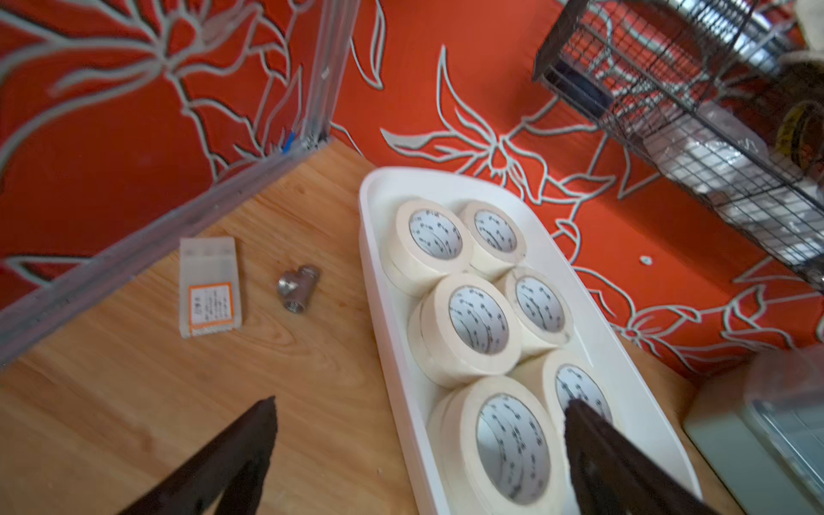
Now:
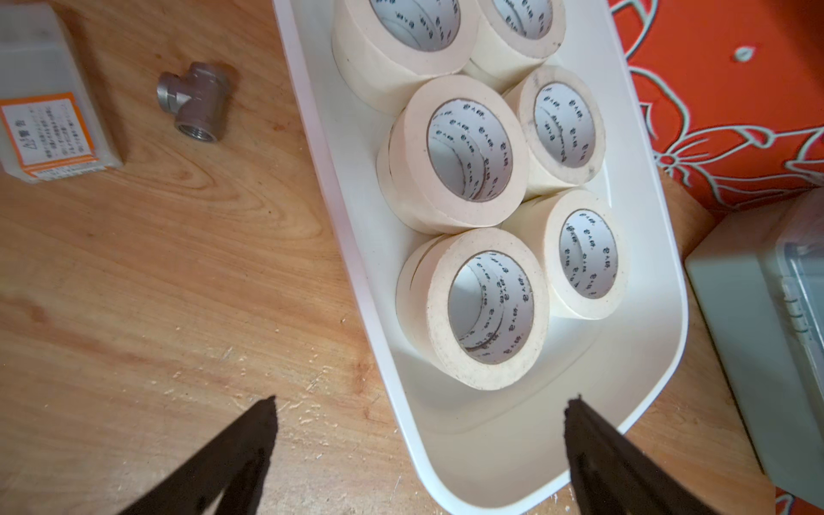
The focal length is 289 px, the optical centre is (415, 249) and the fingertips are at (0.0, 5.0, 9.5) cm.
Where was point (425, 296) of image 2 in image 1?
[457, 430]
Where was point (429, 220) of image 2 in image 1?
[453, 370]
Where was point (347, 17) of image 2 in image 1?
[397, 239]
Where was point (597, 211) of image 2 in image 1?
[580, 367]
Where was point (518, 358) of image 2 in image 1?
[544, 503]
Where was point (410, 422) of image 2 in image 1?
out of view
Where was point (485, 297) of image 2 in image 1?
[503, 452]
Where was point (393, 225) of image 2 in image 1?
[421, 379]
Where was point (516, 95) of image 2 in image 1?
[502, 284]
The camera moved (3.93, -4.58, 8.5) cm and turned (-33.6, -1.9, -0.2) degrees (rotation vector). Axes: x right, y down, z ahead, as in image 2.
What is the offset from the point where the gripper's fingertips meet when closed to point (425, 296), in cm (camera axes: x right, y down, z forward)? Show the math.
Match in image 1: (457, 430)
Lens distortion: small, but non-square pixels can throw off triangulation
Depth ≈ 20.0 cm
Right of the camera ≈ 0.7 cm
Down from the camera ≈ 3.0 cm
Offset = (right, down, depth) - fingertips = (0.7, 3.0, 20.0) - (0.0, 5.0, 9.5) = (0.7, -2.0, 10.5) cm
Is that point where the fingertips would close? no
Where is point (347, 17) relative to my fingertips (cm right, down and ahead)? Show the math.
Match in image 1: (397, 239)
Lens distortion: small
Without the rotation = (397, 239) rotated by (33.6, 1.9, 0.2) degrees = (404, 42)
Shift in x = 404 - 347 = 57 px
Pixels from centre = 404 - 415 = -11 px
Depth = (focal length × move right - pixels from centre × move ahead) / shift = (289 × 3.93 - (-11) × 8.5) / 57 = (1135.77 - (-93.5)) / 57 = 1229.27 / 57 = 21.6 cm
Right of the camera ≈ -5.2 cm
Down from the camera ≈ -16.3 cm
Offset = (right, down, depth) - fingertips = (-5.2, -16.3, 21.6) - (0.0, 5.0, 9.5) = (-5.2, -21.3, 12.1) cm
Is that point where the fingertips would close? no
